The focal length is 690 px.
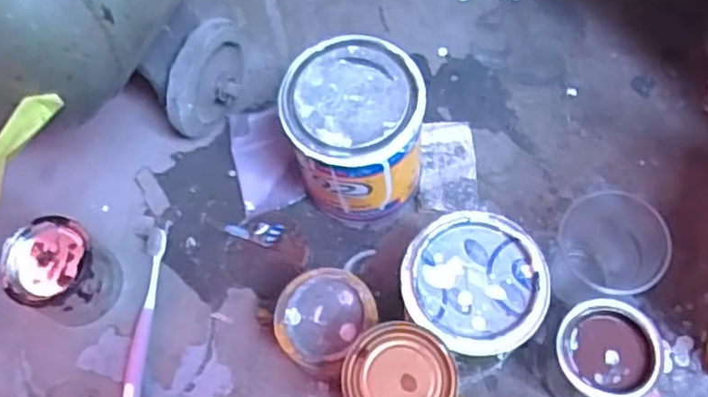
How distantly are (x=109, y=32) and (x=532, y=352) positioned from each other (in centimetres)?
40.1

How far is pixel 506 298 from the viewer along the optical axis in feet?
1.553

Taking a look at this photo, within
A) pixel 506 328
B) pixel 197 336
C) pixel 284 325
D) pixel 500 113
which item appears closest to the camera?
pixel 506 328

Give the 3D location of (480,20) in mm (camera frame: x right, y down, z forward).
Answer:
(128, -181, 699)

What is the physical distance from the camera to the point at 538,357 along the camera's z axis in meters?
0.561

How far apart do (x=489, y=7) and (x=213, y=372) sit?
446 mm

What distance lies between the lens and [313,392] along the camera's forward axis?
559 millimetres

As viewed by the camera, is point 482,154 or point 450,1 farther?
point 450,1

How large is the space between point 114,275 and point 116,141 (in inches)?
5.45

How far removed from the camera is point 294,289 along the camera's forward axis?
523 millimetres

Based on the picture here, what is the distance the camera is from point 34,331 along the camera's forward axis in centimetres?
58.2

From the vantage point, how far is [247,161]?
63.6 cm

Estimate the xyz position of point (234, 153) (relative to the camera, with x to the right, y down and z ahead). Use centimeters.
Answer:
(-11.1, -4.2, 63.8)

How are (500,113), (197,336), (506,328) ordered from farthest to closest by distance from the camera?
(500,113) → (197,336) → (506,328)

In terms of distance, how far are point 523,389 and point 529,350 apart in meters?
0.032

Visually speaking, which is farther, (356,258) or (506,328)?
(356,258)

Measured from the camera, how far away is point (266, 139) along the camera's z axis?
639 millimetres

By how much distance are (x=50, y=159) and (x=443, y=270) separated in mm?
400

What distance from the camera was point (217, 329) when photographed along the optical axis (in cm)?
58.3

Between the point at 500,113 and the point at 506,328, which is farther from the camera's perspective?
the point at 500,113

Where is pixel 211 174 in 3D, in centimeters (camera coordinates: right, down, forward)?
(-13.2, -2.2, 63.8)

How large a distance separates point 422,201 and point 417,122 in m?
0.127

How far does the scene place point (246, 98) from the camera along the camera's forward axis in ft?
2.210
